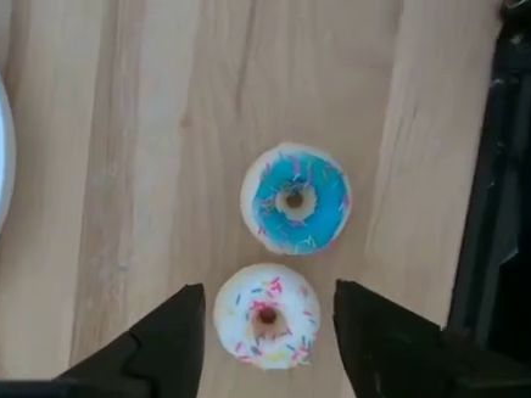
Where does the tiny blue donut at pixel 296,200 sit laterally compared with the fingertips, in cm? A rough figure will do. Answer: right by 2
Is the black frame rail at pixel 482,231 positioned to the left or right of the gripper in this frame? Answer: right
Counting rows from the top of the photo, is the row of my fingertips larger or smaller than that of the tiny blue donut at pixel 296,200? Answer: larger
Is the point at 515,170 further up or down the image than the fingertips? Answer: up
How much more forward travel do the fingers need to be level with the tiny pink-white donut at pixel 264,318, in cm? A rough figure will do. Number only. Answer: 7
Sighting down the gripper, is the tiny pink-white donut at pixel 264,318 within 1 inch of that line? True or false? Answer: false
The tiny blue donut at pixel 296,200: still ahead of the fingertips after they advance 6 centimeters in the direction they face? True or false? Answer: true
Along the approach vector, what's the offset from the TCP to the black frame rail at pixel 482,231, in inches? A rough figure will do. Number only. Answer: 3
